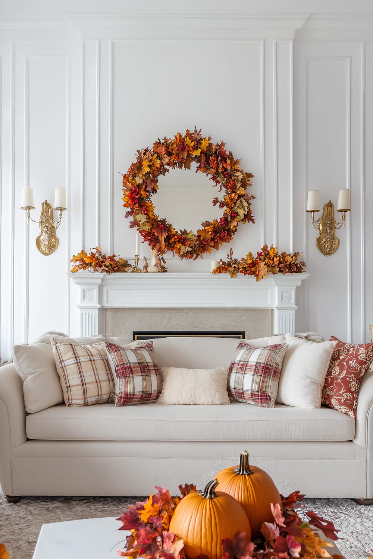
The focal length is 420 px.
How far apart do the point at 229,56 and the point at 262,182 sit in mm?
1229

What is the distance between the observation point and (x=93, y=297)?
3.85 m

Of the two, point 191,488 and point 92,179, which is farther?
point 92,179

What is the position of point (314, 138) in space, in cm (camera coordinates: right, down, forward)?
(124, -137, 410)

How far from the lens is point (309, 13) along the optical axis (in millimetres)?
3900

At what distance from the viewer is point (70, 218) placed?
4.05 meters

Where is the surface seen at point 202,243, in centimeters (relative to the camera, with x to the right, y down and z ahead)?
(15, -34, 392)

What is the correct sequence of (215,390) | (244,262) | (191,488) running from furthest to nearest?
(244,262), (215,390), (191,488)

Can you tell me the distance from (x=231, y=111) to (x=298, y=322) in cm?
211

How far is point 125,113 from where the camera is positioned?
157 inches

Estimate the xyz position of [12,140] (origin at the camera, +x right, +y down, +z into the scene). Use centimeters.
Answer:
(-169, -136, 411)

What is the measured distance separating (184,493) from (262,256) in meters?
2.85

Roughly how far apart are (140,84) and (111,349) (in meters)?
2.75

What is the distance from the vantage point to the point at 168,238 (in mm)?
3930

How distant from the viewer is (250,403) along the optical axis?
2361mm

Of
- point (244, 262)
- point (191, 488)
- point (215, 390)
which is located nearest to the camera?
point (191, 488)

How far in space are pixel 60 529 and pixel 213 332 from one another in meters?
2.71

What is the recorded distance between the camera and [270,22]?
3920mm

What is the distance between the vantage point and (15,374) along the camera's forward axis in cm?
223

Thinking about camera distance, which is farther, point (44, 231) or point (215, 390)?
point (44, 231)

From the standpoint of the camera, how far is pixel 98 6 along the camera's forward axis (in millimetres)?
3809

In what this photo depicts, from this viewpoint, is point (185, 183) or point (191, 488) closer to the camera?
point (191, 488)

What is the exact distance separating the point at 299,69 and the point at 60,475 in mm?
4008
